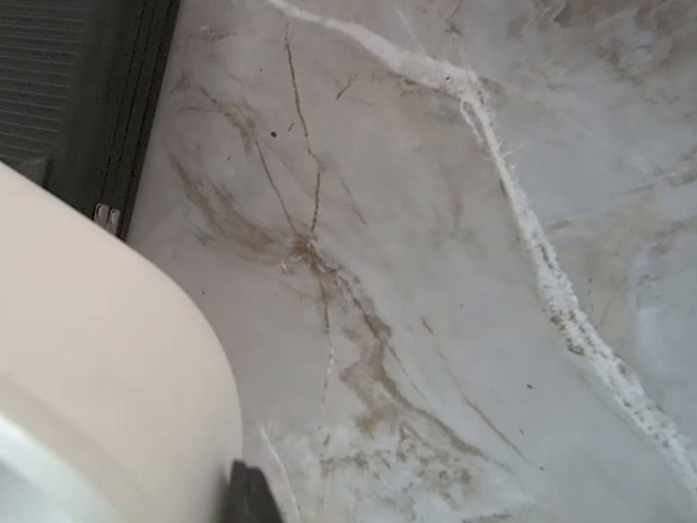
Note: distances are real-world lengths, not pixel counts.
Prompt: How far does pixel (488,379) sit from pixel (269,330)?
Response: 9.4 centimeters

Prompt: If I'm looking through this camera, how far away is pixel (416,433)?
Response: 26.4 centimeters

Prompt: In this picture, how far from the camera is pixel (488,379)?
Response: 26.2 centimeters

Prompt: I'd like to know the distance between pixel (416,433) and pixel (374,128).
Response: 12.6 centimeters

Prompt: Camera-to-pixel (269,330) range?
Response: 27.5 centimeters

Prompt: If I'm looking through this camera, how far away is pixel (637,221)?
Response: 25.7 centimeters

Prompt: Distance of pixel (361,161) from camera < 63 centimeters? Write 1 for yes and 0 for no.
Response: 1

Prompt: Is pixel (285,241) at less than 60 centimeters from the camera? Write 1 for yes and 0 for no.
Response: 1

